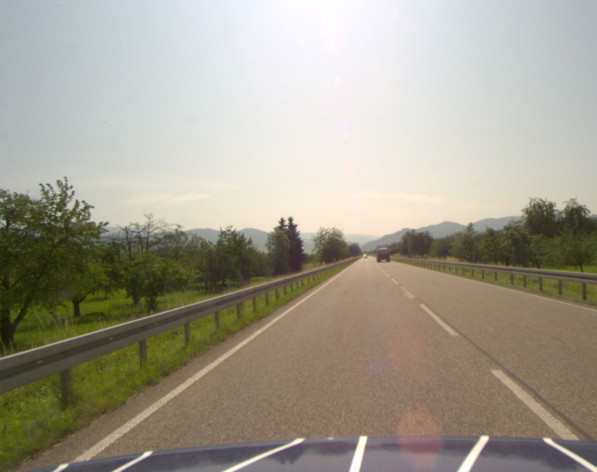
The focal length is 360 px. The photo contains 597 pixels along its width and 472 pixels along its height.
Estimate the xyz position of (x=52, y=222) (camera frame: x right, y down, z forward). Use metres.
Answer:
(-14.08, -0.69, 24.42)

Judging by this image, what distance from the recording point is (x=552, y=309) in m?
8.38

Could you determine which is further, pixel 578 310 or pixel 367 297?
pixel 367 297

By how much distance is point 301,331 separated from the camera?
8.09 m

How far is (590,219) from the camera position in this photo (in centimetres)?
6029

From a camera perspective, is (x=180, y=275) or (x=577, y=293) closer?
(x=577, y=293)

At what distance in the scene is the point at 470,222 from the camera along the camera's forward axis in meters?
36.4

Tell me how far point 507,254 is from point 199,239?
166 ft

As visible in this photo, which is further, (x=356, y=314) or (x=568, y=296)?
(x=568, y=296)

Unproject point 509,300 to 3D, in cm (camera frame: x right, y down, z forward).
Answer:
(688, 207, 1048)

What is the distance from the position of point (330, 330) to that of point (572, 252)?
1603 inches

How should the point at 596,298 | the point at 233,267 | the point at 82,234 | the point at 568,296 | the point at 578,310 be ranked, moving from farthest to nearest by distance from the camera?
the point at 233,267 > the point at 82,234 > the point at 568,296 > the point at 596,298 > the point at 578,310

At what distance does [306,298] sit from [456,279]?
32.6ft

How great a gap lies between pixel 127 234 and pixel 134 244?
1842 millimetres

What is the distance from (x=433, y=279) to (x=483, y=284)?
4321 millimetres

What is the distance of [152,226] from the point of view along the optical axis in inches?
1793

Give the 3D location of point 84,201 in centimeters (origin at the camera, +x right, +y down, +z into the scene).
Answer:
(-1269, -197, 2508)

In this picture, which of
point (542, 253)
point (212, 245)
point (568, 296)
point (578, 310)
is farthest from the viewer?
point (212, 245)

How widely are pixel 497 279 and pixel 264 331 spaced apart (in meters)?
15.8

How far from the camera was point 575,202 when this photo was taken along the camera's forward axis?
2405 inches

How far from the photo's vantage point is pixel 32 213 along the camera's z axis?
79.0 feet

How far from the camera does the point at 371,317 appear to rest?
9.15 meters

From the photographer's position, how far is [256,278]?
2830 inches
